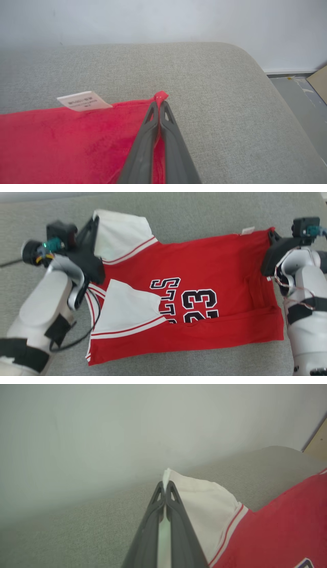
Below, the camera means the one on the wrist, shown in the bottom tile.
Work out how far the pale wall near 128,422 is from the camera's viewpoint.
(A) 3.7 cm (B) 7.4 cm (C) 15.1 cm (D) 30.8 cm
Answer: (D)
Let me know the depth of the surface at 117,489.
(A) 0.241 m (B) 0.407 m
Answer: (B)
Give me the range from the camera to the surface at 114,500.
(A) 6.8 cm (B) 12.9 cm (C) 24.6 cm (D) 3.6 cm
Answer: (C)
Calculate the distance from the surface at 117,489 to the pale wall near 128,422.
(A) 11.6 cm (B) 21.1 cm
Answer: (B)
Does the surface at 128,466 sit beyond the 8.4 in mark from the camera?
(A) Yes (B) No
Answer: (A)
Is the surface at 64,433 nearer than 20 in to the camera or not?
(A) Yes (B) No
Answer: (A)
